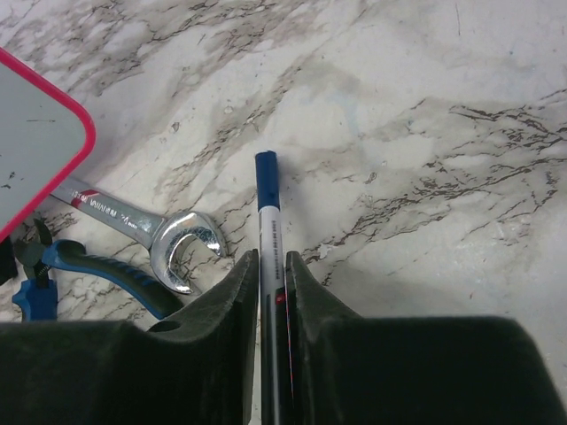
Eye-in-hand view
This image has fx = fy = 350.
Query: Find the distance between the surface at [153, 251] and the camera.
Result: approx. 0.211 m
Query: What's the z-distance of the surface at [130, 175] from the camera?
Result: approx. 0.241 m
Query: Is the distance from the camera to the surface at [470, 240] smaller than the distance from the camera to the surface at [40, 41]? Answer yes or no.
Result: yes
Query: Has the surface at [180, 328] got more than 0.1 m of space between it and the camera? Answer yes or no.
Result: no
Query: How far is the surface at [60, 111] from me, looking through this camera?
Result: approx. 0.209 m
